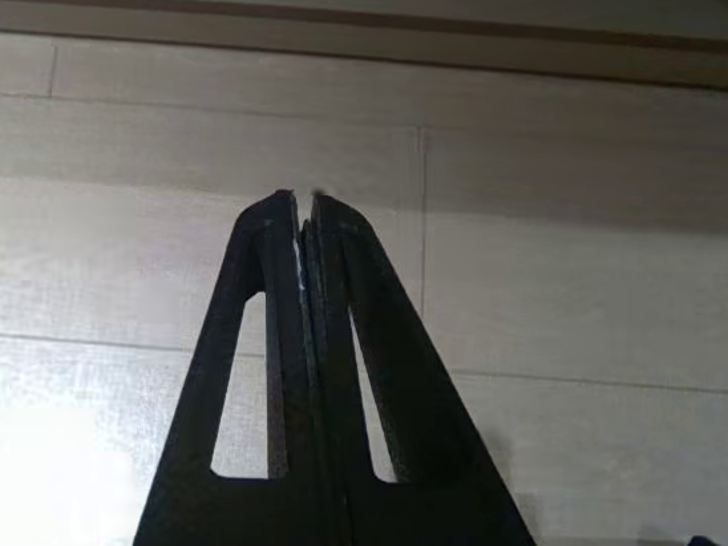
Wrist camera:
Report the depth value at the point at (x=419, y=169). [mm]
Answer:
approx. 709 mm
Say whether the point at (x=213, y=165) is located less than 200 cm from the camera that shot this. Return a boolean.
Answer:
true
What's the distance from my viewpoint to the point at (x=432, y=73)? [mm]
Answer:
approx. 729 mm
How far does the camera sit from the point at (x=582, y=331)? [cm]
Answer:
approx. 70.1 cm
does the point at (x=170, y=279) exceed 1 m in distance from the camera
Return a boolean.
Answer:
false
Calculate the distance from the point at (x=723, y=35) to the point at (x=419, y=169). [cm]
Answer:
approx. 24.1 cm
